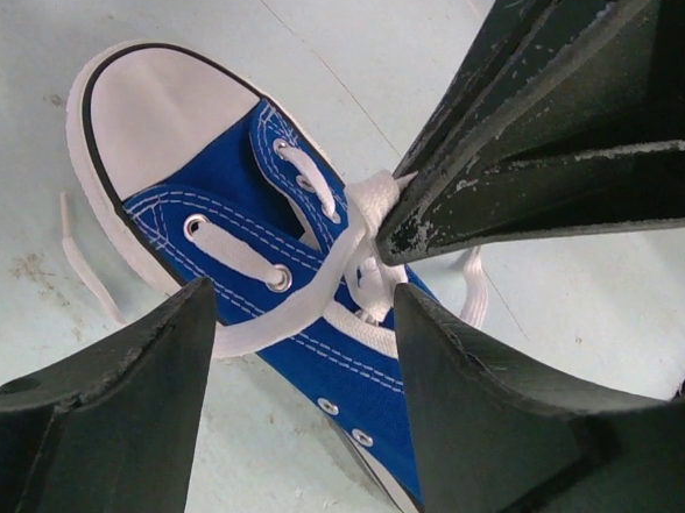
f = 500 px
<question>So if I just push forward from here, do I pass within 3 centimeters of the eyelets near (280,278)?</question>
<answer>Yep.</answer>
